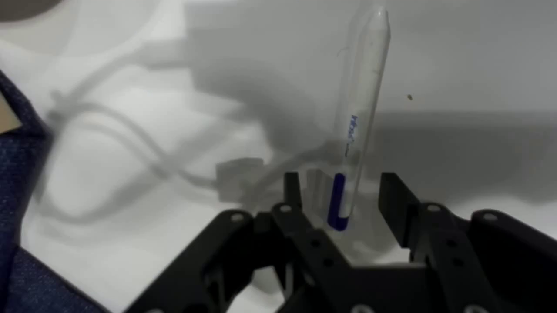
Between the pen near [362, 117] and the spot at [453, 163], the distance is 6.6 cm.
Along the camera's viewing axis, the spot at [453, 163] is 18.5 cm out.
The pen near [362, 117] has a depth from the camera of 16.4 cm.
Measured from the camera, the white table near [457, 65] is 15.9 cm away.
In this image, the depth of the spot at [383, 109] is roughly 17.2 cm.
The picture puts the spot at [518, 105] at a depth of 16.7 cm.
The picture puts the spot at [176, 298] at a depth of 8.2 cm.
